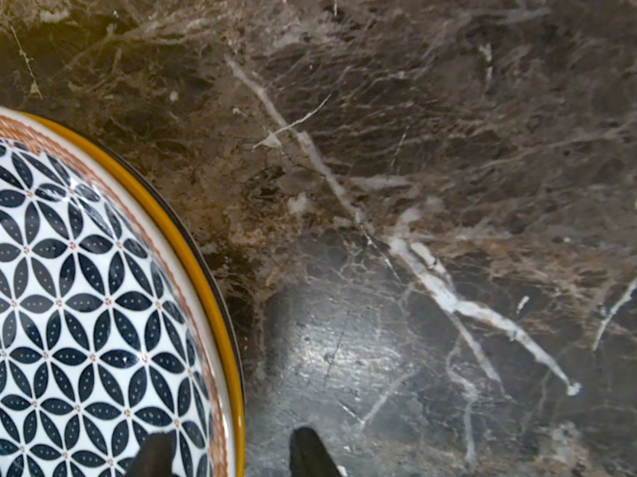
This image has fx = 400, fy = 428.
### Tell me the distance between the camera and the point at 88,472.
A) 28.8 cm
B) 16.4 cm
B

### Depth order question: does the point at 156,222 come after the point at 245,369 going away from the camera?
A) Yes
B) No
B

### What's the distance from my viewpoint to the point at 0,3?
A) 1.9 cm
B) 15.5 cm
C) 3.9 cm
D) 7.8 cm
B

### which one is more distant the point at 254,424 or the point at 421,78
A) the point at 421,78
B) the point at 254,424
B

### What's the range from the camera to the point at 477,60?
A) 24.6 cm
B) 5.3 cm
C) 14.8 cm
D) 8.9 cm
C

